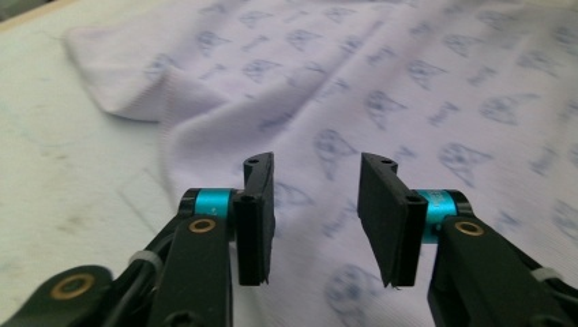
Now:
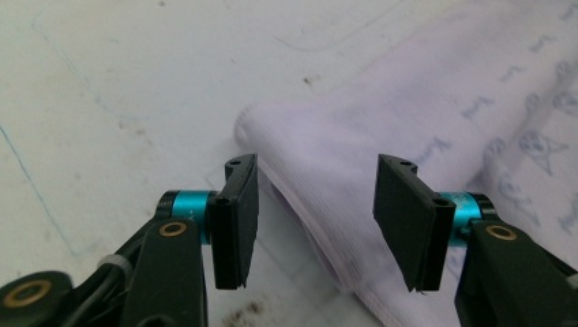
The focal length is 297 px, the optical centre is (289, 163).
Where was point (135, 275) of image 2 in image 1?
on the gripper
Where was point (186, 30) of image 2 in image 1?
[112, 60]
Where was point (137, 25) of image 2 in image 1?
[67, 62]
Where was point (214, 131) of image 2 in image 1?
[130, 147]
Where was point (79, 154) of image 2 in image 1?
[2, 184]
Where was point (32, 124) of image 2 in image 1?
out of view
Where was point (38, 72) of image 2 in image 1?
out of view
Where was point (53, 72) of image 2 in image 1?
out of view
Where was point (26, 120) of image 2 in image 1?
out of view
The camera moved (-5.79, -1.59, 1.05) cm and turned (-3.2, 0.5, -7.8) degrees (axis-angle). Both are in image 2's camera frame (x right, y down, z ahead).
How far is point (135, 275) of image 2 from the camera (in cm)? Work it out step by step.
Same point in image 1: it moves with the camera, so can't triangulate
Estimated depth ≈ 5.4 cm
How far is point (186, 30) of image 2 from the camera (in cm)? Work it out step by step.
Same point in image 1: (112, 60)
Lens distortion: small
Corrected for the turn = (112, 60) rotated by (3.2, -0.5, 7.8) degrees = (121, 16)
Disparity in x = 121 − 186 = -65 px
Pixels from centre = 121 − 289 = -168 px
Depth = (focal length × move right − pixels from centre × move ahead) / disparity = (297 × (-5.79) − (-168) × 1.05) / (-65) = (-1719.63 − (-176.4)) / (-65) = -1543.23 / (-65) = 23.7 cm
